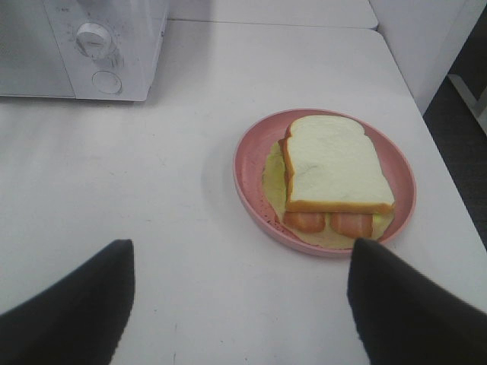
> do i go right to grab the sandwich at (329, 193)?
yes
> Lateral shift needed to align the end effector with the pink plate at (268, 131)?
1.6 inches to the right
> Forward gap along the gripper's pointing direction between gripper tips and the sandwich at (329, 193)?
9.6 inches
